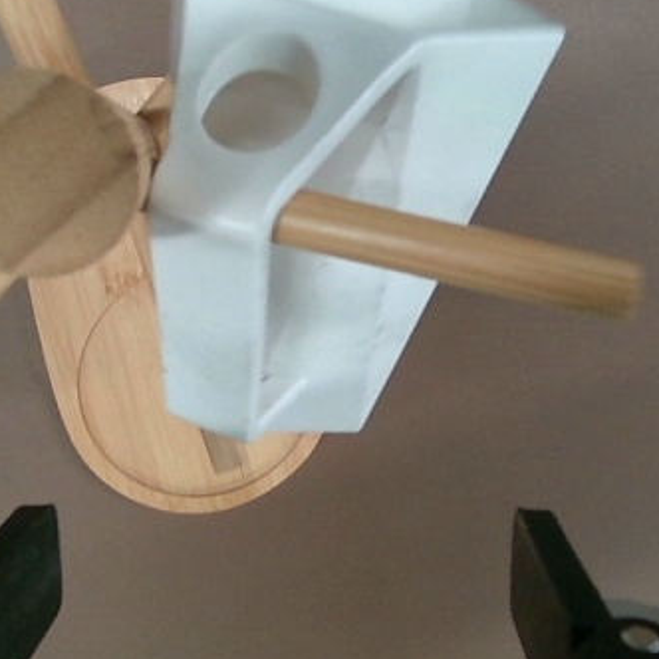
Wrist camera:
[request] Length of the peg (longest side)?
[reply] Around 54 mm.
